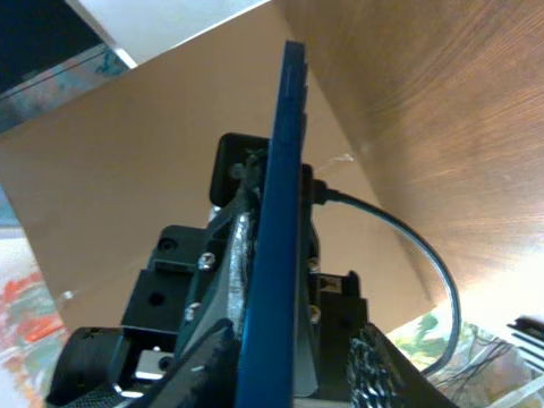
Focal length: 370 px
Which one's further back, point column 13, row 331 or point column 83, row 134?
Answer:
Point column 13, row 331
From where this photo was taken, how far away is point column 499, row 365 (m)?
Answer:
Approximately 2.251 metres
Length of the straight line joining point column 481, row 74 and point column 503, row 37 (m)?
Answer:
Approximately 0.047 metres
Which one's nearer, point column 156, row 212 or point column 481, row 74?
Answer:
Point column 481, row 74
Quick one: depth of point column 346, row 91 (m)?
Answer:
Approximately 0.695 metres
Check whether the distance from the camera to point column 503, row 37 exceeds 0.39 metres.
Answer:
No
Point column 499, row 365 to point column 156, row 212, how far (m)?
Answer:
Approximately 2.443 metres
